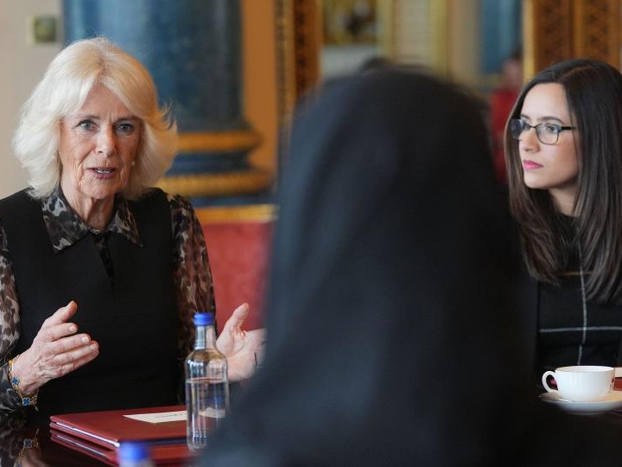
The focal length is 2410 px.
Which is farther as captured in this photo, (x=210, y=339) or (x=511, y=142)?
(x=511, y=142)

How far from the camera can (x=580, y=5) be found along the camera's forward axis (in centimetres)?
1312

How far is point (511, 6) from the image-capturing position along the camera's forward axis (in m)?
14.4

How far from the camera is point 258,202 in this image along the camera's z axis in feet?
27.8

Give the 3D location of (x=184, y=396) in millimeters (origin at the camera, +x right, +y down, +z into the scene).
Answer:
(-255, 328, 4857)

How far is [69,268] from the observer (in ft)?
15.5

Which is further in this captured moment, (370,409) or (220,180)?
(220,180)

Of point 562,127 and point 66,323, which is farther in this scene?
point 562,127

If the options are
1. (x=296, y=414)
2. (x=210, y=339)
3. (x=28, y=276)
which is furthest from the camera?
(x=28, y=276)

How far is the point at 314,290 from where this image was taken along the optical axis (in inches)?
55.4

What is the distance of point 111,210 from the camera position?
4992mm

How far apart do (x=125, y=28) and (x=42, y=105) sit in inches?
136

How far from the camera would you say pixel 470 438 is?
147cm

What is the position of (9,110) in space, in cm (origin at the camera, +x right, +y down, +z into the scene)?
(-130, -53, 1039)

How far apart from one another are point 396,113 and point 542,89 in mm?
3667

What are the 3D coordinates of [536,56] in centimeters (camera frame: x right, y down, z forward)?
(125, -98, 1342)

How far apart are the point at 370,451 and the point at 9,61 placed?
29.8ft

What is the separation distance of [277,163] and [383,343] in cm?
31

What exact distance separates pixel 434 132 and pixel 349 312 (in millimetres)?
124

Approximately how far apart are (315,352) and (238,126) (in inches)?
281

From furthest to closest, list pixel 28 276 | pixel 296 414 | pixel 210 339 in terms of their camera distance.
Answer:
pixel 28 276
pixel 210 339
pixel 296 414

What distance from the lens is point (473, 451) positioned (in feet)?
4.85

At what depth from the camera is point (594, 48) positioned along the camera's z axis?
13.2 meters
